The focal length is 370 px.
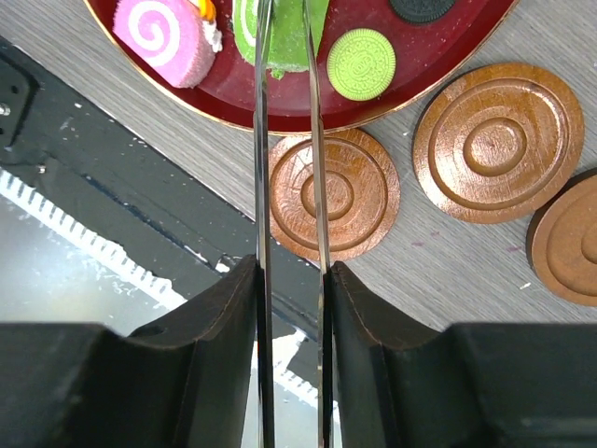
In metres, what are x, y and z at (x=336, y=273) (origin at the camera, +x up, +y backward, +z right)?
(-0.017, -0.128, 0.013)

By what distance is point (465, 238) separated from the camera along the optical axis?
0.284 m

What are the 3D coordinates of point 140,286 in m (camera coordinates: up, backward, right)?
(-0.059, -0.344, -0.151)

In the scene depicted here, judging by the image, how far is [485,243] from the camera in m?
0.284

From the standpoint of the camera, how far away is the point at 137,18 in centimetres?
22.4

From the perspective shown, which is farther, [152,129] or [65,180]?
[65,180]

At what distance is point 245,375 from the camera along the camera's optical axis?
0.120 m

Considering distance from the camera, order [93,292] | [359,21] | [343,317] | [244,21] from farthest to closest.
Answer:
1. [93,292]
2. [359,21]
3. [244,21]
4. [343,317]

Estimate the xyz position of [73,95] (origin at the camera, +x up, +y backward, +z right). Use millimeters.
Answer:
(102, -288, -181)

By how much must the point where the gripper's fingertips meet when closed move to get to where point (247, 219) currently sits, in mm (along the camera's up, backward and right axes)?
(21, -156, -41)

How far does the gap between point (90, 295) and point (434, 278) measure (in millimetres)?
323

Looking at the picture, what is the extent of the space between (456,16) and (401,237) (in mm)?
157

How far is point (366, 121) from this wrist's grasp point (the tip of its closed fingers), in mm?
131

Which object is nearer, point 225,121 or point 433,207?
point 225,121

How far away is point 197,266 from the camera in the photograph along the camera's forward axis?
32.6 centimetres

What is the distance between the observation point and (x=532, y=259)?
27.4 centimetres

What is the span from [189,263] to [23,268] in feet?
0.578

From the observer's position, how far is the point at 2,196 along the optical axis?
1.082 ft

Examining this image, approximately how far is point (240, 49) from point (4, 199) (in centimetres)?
27.5

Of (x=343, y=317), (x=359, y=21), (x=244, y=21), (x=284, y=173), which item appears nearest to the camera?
(x=343, y=317)

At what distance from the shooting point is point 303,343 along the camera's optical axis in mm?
340

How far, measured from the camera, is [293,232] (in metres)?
0.293

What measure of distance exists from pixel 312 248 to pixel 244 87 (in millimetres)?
133

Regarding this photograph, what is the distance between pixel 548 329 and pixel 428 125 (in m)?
0.237

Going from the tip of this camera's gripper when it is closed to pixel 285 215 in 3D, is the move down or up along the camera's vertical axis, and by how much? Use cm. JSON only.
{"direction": "up", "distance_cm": 2.5}

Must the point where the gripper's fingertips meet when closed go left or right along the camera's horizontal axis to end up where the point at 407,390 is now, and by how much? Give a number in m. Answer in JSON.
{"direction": "right", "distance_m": 0.018}

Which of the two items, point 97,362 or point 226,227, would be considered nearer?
point 97,362
